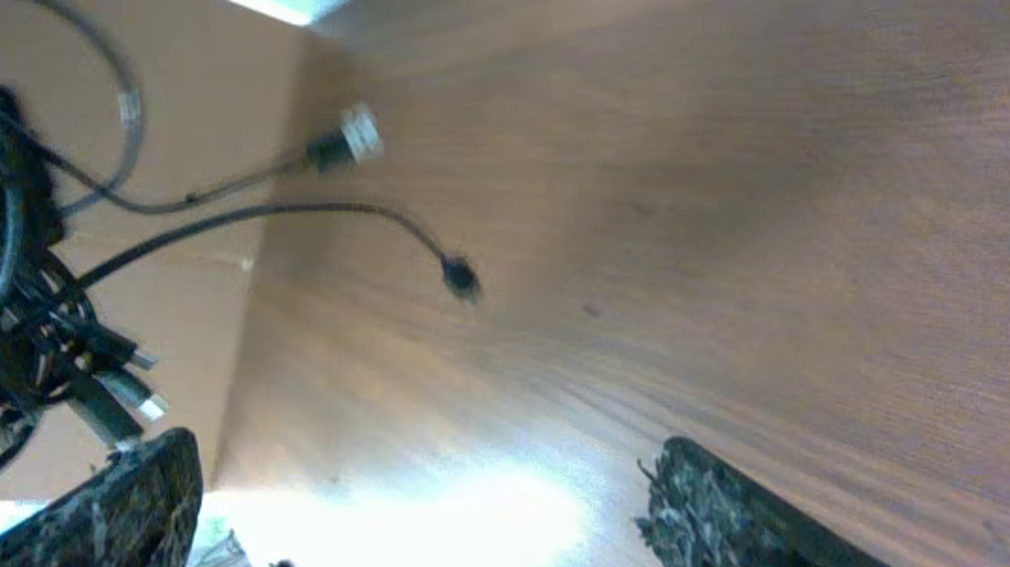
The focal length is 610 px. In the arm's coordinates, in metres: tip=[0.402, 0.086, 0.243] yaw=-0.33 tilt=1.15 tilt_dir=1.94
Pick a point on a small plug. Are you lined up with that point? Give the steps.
Small plug: pixel (462, 279)
Where the gripper would land, going straight down: (979, 463)
Error right in the picture: about -0.324 m
Error up in the picture: about 0.148 m
Picture right, in the arm's axes = (cos(yaw), sin(yaw)) = (cos(-0.33), sin(-0.33)) = (0.946, -0.324)
Picture up, in the arm's axes = (-sin(yaw), cos(yaw)) = (0.324, 0.946)
Move = error right * picture right + error up * picture up = -0.324 * (0.946, -0.324) + 0.148 * (0.324, 0.946) = (-0.259, 0.245) m
New position = tip + move = (0.402, 0.086) + (-0.259, 0.245) = (0.143, 0.331) m
Distance to move = sqrt((-0.259)^2 + 0.245^2) = 0.357 m
Lined up (within 0.02 m)? 0.357 >= 0.02, so no
